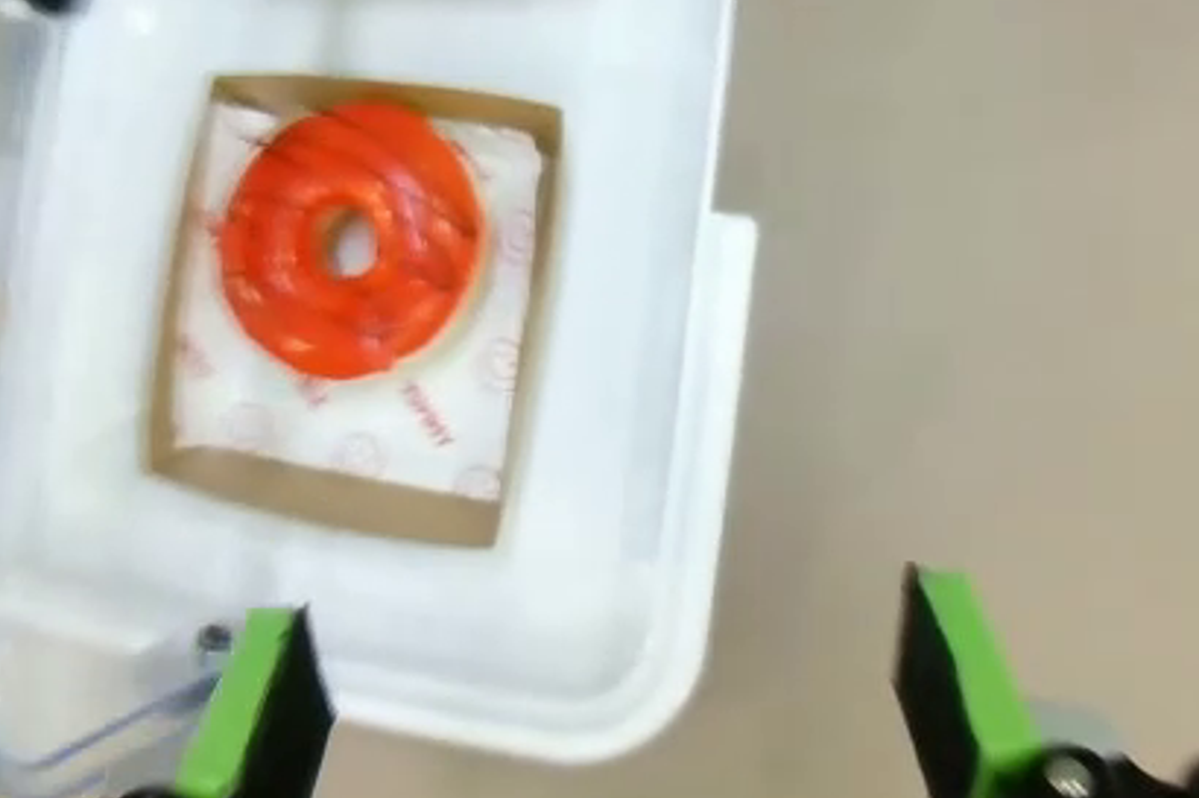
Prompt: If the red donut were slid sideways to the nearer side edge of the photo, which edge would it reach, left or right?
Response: left

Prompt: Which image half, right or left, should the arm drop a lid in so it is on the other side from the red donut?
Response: right

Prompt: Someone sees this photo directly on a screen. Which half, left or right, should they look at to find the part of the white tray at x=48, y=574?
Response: left

